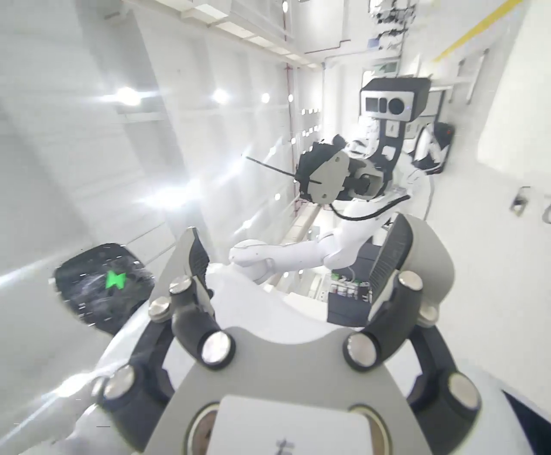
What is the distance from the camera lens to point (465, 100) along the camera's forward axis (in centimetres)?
225.2

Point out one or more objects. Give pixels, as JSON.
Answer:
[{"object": "zip tie", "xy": [269, 166]}]

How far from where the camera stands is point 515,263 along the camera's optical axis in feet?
4.105

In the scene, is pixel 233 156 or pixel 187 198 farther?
pixel 233 156

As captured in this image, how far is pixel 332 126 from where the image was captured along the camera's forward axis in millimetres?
7180

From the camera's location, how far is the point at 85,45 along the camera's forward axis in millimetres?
2166

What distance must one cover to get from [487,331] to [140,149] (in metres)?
4.970

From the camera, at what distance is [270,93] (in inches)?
241.75

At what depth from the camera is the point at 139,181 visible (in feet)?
10.175

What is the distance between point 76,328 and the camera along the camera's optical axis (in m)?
2.715

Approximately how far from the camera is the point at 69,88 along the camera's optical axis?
81.36 inches

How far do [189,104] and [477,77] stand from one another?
14.493ft

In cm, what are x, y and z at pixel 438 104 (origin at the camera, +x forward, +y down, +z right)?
(287.5, -161.4, 220.1)

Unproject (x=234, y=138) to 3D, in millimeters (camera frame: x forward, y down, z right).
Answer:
(5056, -1961, -1514)

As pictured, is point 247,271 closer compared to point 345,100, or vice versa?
point 247,271

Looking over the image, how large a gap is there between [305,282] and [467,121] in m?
5.984

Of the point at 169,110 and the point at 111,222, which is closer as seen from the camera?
the point at 111,222

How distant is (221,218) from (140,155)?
218.5 centimetres
